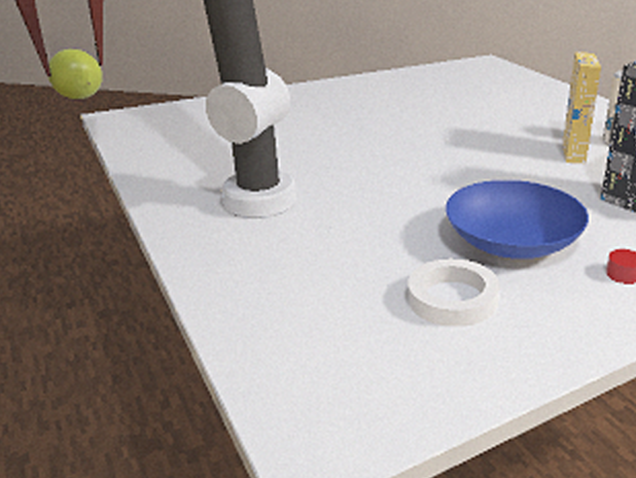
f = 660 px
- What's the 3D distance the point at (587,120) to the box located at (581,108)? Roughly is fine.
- 1 inch
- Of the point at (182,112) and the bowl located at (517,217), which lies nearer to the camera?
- The bowl located at (517,217)
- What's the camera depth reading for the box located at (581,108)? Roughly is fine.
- 42 inches
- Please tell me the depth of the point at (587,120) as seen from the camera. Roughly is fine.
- 42 inches
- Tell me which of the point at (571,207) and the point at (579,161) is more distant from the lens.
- The point at (579,161)
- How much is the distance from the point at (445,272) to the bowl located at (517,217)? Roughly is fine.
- 8 inches
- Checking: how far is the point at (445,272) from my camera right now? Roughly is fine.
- 32 inches
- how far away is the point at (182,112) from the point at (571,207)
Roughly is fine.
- 34 inches
